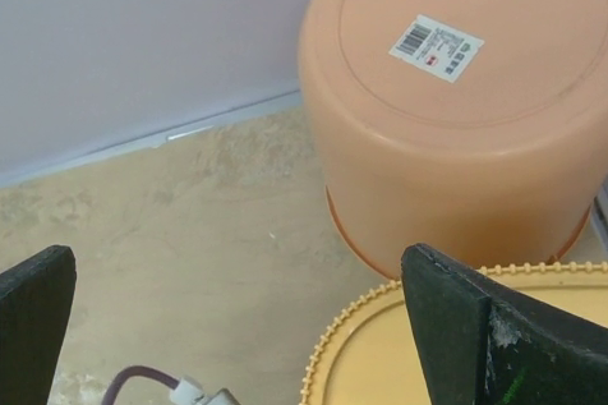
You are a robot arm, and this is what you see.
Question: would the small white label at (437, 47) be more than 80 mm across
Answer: no

